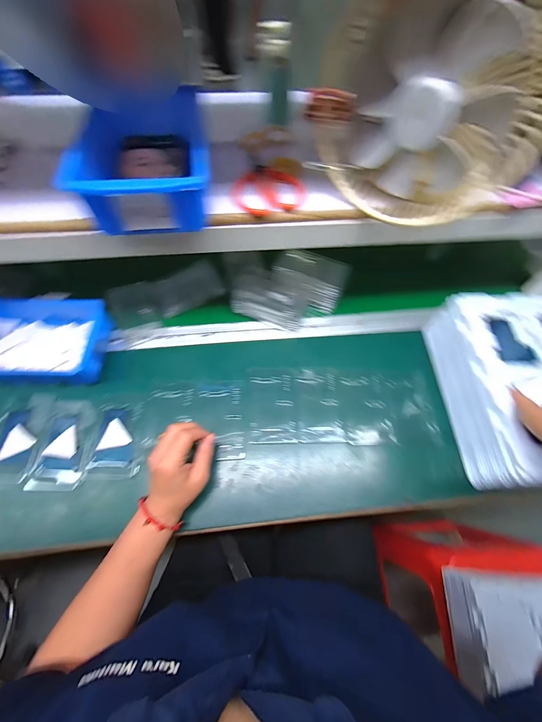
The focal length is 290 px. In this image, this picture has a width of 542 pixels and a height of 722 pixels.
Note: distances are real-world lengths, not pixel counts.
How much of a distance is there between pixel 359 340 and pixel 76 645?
1.871ft

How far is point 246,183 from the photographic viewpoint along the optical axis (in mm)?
370

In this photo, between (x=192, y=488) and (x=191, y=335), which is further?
(x=191, y=335)

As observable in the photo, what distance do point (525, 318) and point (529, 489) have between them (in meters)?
0.266

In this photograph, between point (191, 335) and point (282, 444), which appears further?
point (191, 335)

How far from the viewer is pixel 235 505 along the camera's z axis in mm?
415

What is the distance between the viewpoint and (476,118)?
0.823 feet

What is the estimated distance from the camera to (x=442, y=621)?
591 mm

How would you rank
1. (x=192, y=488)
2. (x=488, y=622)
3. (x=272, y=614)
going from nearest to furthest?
(x=272, y=614), (x=192, y=488), (x=488, y=622)

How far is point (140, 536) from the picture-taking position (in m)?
0.353

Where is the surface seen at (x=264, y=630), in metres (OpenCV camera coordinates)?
(-0.006, 0.235, 0.250)

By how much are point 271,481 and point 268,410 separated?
4.21 inches

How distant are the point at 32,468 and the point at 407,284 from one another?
102.5 centimetres

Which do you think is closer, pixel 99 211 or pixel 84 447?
pixel 99 211

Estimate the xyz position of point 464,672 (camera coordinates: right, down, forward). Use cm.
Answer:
(34.6, 55.8, 51.3)

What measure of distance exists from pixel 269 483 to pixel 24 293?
63.1 cm

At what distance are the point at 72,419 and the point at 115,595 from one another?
0.251 metres

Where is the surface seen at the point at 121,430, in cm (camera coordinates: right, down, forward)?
(-23.3, 10.7, 44.6)

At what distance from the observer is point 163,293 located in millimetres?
566

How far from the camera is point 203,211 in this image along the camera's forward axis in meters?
0.339

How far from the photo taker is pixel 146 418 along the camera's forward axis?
0.454m

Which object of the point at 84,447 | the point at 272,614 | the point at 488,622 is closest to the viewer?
the point at 272,614

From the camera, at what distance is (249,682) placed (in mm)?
201
